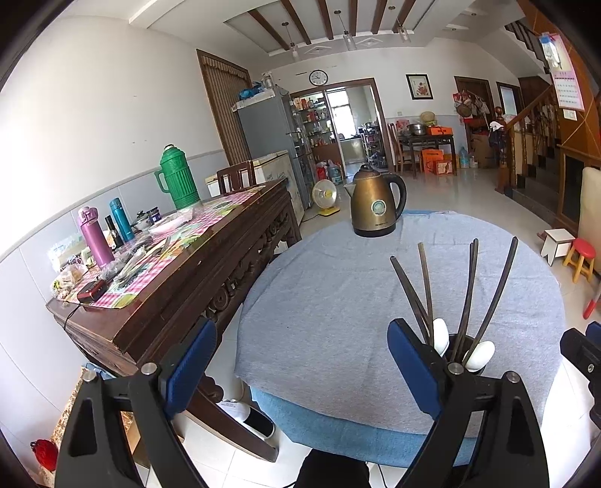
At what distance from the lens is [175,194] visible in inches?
35.69

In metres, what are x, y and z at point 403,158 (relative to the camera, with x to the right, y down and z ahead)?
(2.015, -1.919, 3.843)

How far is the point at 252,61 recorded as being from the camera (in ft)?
9.27

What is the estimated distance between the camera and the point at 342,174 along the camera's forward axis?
422.3 centimetres

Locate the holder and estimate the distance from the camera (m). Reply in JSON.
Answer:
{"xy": [463, 349], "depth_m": 0.222}

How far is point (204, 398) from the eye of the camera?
16.18 inches

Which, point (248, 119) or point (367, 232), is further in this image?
point (248, 119)

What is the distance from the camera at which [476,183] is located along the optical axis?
8.641ft

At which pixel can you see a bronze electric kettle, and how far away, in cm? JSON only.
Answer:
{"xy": [376, 204], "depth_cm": 69.2}

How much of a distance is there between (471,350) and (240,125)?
10.771 ft

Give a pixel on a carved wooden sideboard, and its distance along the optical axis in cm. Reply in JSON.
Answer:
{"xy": [180, 293], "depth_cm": 40.8}

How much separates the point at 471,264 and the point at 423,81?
496.6cm

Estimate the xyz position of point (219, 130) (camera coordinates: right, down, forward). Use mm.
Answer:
(-922, -1469, 2246)

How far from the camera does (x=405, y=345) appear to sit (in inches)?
3.53

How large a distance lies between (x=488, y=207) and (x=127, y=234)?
3202 mm

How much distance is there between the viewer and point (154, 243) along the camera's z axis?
61.3 centimetres

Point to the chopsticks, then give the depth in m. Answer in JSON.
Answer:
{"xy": [470, 293], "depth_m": 0.225}

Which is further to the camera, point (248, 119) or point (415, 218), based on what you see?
point (248, 119)

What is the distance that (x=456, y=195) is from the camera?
2391mm

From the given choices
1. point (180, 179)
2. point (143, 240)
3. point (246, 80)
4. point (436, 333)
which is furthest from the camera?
point (246, 80)

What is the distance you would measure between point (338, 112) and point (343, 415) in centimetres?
500.4
